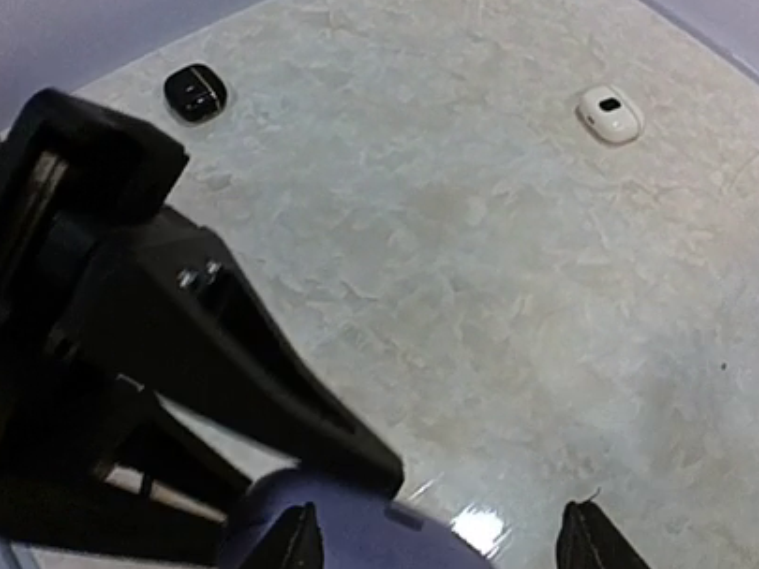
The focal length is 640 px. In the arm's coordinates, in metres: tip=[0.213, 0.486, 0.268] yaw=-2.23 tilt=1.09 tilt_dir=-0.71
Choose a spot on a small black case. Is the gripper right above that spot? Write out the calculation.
Small black case: at (197, 96)
Where the gripper would land: (430, 550)
Error right in the image ≈ -0.165 m
Error up in the image ≈ 0.348 m
Image right, in the arm's axes = (cos(yaw), sin(yaw)) = (cos(-2.23), sin(-2.23)) = (-0.612, -0.790)
Image up, in the arm's axes = (-sin(yaw), cos(yaw)) = (0.790, -0.612)
Move = error right × image right + error up × image up = -0.165 × (-0.612, -0.790) + 0.348 × (0.790, -0.612) = (0.376, -0.083) m
New position = tip + move = (0.213, 0.486) + (0.376, -0.083) = (0.589, 0.403) m
Distance to move = √(0.376² + (-0.083)²) = 0.385 m
Lined up (within 0.02 m)? 0.385 ≥ 0.02, so no
